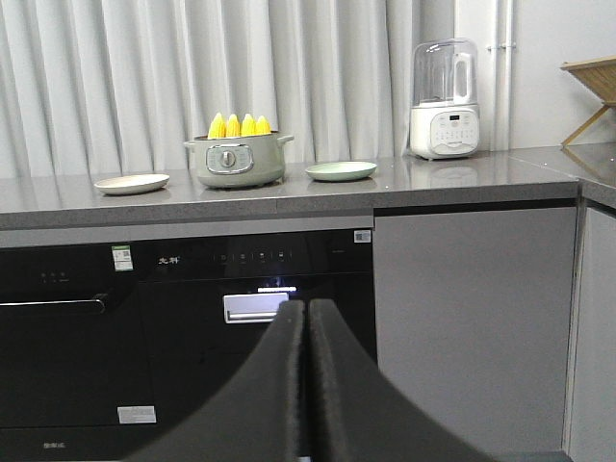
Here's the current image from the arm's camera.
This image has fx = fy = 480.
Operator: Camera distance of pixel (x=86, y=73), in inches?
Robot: 65.8 in
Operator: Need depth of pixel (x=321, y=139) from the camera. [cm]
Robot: 170.0 cm
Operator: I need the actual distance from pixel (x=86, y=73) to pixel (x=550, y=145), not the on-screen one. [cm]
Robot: 161.0 cm
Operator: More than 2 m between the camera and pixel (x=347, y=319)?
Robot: no
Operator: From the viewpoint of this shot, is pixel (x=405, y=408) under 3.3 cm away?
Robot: no
